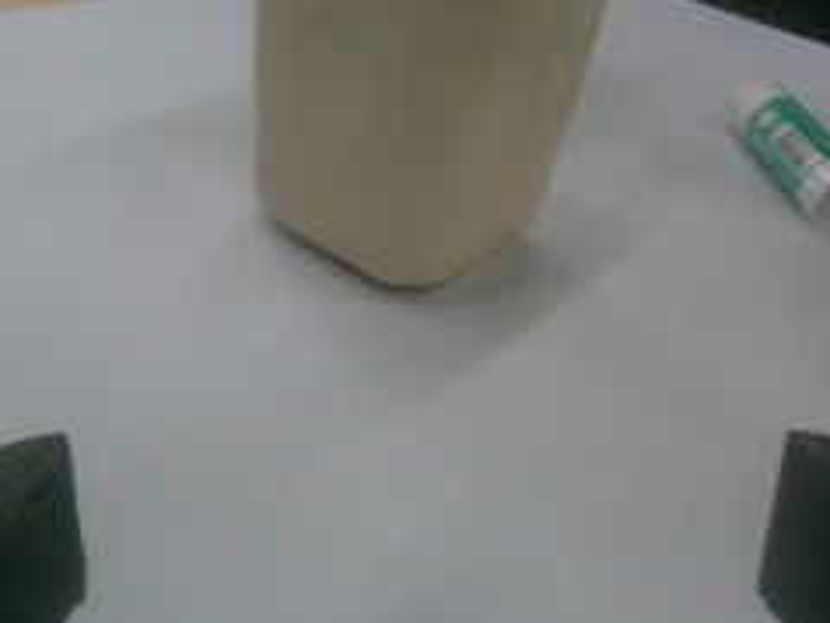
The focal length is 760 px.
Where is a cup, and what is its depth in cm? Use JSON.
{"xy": [418, 117], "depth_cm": 19.6}
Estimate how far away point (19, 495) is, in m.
0.078
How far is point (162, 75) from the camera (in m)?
0.341
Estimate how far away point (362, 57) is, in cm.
19.3
